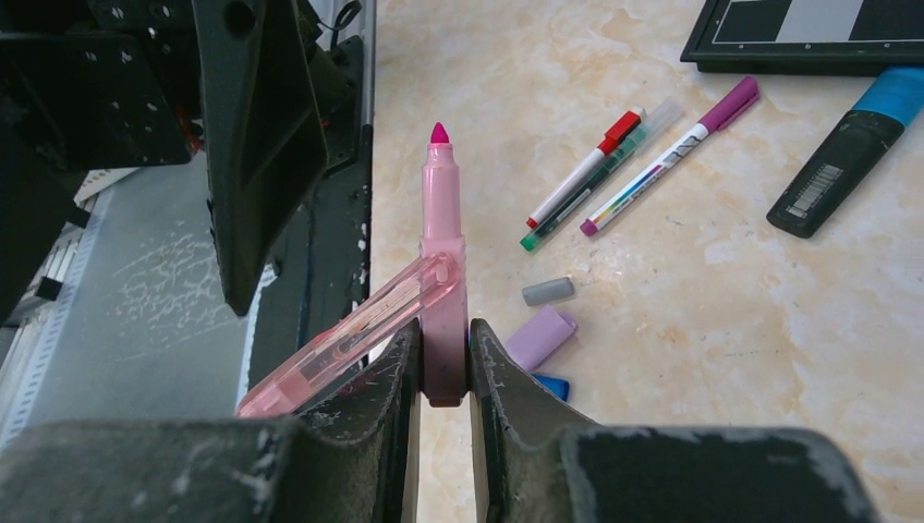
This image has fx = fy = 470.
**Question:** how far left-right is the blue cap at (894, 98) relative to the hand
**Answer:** Right 23.0 cm.

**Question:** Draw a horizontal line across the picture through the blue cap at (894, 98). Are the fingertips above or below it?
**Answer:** Below.

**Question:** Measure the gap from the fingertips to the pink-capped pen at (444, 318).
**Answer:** 2.5 cm.

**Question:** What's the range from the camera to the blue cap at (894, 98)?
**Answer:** 24.4 cm.

